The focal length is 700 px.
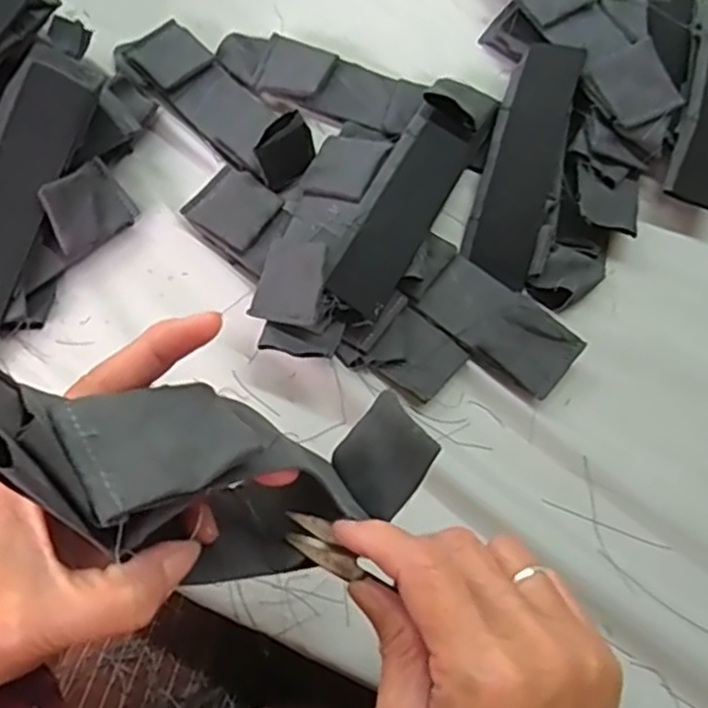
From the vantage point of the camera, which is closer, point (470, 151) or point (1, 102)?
point (1, 102)

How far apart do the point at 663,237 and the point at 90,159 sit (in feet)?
1.25

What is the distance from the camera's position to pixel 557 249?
1.491 feet

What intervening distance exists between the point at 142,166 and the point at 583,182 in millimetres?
296

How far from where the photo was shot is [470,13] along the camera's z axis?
1.756ft

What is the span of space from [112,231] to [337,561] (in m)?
0.28

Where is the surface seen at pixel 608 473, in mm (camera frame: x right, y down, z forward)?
(152, 72, 421)

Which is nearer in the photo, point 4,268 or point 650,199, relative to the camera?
point 4,268

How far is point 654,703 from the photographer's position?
37.7 centimetres

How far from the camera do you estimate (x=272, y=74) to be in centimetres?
49.6

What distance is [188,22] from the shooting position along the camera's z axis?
1.687 ft

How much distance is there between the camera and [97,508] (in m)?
0.19

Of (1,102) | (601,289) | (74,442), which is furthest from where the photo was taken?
(601,289)

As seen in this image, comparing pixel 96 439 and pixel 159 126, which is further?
pixel 159 126

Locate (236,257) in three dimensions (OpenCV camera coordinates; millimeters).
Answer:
(-75, -61, 449)

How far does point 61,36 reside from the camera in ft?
1.55

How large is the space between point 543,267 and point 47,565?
0.34 m

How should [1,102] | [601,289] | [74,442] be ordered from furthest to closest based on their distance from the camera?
[601,289], [1,102], [74,442]

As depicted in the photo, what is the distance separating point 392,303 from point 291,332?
69 mm

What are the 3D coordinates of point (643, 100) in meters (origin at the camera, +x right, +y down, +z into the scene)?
(0.190, -0.166, 0.461)

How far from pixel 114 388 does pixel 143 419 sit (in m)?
0.02

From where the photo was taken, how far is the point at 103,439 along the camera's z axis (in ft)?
0.69

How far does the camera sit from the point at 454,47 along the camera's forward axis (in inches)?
20.63
